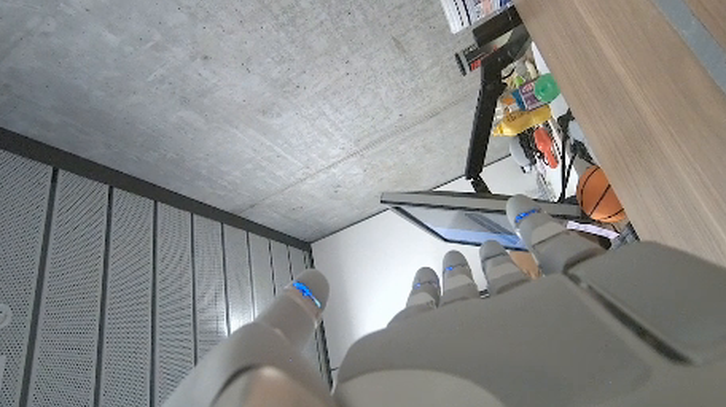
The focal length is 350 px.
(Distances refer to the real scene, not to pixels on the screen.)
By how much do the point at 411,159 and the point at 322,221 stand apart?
32.17 inches

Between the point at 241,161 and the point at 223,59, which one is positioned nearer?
the point at 223,59

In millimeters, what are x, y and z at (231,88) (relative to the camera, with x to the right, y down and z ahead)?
(-486, -393, 1330)

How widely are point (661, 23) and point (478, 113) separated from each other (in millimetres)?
678

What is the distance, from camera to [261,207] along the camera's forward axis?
2.147m

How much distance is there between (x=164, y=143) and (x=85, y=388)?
862 mm

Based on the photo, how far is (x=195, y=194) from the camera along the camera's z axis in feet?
6.120

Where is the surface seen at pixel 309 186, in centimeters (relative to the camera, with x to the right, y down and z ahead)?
(-30.9, -8.8, 206.2)

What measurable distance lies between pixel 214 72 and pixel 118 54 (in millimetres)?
272

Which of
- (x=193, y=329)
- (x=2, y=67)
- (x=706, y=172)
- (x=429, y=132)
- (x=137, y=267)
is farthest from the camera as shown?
(x=429, y=132)

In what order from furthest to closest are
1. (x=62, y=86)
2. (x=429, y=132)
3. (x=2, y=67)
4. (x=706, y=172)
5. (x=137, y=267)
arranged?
1. (x=429, y=132)
2. (x=137, y=267)
3. (x=62, y=86)
4. (x=2, y=67)
5. (x=706, y=172)

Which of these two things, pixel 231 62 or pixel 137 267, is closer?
pixel 231 62

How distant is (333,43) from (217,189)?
1007 millimetres

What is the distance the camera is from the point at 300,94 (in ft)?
4.704

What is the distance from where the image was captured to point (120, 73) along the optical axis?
3.864ft

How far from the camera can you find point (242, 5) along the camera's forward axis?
1074 millimetres

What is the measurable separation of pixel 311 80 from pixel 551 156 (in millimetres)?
999

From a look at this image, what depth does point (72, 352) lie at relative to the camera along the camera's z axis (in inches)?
47.23

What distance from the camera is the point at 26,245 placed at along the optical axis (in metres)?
1.193

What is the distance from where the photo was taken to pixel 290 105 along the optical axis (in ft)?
4.846

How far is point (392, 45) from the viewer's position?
4.357 feet

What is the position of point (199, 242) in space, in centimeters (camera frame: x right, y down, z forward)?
(-84.6, 18.7, 184.8)

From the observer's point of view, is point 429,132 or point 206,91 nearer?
point 206,91
